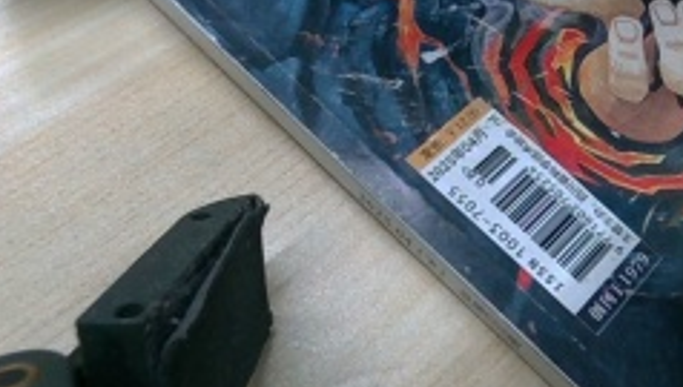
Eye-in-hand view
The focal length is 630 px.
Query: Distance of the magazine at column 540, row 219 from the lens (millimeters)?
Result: 105 mm
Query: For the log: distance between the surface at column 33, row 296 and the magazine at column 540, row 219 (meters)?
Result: 0.086 m
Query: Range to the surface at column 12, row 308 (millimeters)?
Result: 110 mm
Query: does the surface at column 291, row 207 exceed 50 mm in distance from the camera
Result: yes
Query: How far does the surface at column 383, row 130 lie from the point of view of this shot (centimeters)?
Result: 11.4 cm
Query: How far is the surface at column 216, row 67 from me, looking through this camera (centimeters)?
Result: 13.2 cm
